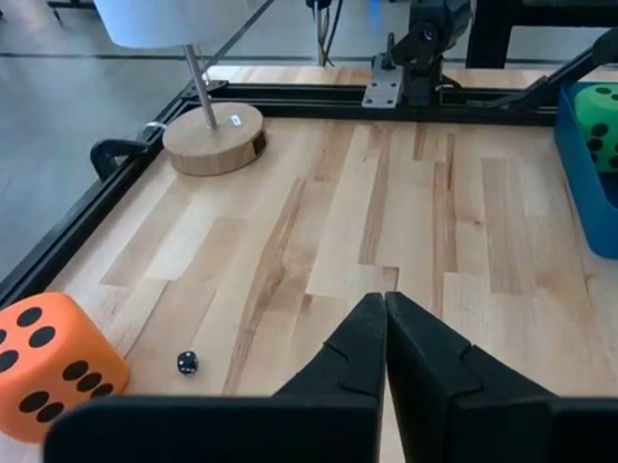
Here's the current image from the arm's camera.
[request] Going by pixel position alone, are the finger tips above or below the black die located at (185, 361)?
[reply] above
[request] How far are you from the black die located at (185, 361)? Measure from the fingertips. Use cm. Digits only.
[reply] 29
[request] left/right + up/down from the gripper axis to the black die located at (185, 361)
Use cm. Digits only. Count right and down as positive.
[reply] [-15, 16]
